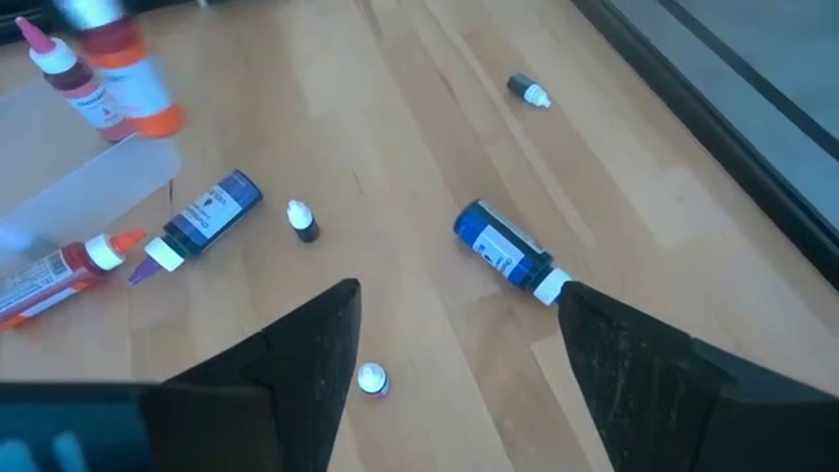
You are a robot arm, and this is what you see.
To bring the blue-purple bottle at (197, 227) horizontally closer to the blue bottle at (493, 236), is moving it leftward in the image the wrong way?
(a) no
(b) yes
b
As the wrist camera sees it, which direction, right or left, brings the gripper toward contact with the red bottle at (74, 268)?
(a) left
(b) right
a
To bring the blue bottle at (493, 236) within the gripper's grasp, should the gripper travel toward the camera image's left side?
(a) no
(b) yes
a
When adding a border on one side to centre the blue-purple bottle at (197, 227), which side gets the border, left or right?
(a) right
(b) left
b
